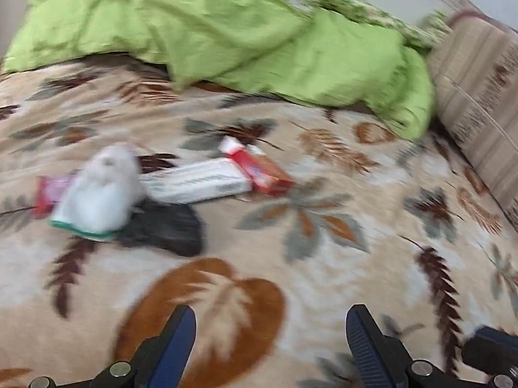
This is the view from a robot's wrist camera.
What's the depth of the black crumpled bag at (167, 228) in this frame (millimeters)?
It's 239 millimeters away.
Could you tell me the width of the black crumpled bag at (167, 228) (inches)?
About 1.5 inches.
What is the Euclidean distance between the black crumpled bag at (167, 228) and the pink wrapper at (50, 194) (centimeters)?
About 13.0 centimeters, straight-line.
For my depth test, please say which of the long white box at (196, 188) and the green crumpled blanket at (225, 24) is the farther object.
I'd go with the green crumpled blanket.
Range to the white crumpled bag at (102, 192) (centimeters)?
Approximately 21.6 centimeters.
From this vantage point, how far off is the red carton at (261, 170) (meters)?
0.323 meters, roughly.
